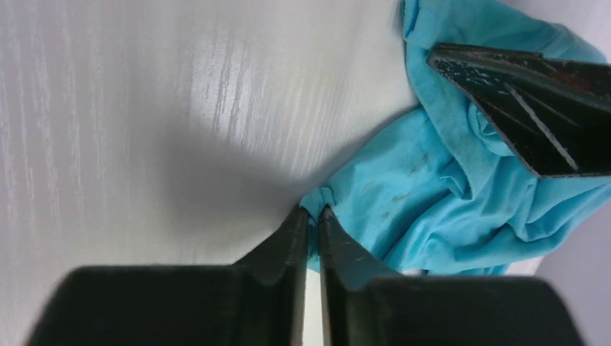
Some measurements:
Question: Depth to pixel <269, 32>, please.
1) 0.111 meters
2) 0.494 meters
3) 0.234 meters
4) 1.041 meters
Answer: 1

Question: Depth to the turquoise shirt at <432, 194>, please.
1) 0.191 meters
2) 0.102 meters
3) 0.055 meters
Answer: 1

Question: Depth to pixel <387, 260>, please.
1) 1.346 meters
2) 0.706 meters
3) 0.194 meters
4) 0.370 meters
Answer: 3

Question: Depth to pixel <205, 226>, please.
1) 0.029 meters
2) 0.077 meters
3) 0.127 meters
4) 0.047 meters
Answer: 3

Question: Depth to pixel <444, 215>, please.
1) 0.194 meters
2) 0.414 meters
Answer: 1

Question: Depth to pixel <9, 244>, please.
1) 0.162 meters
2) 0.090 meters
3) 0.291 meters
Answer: 2

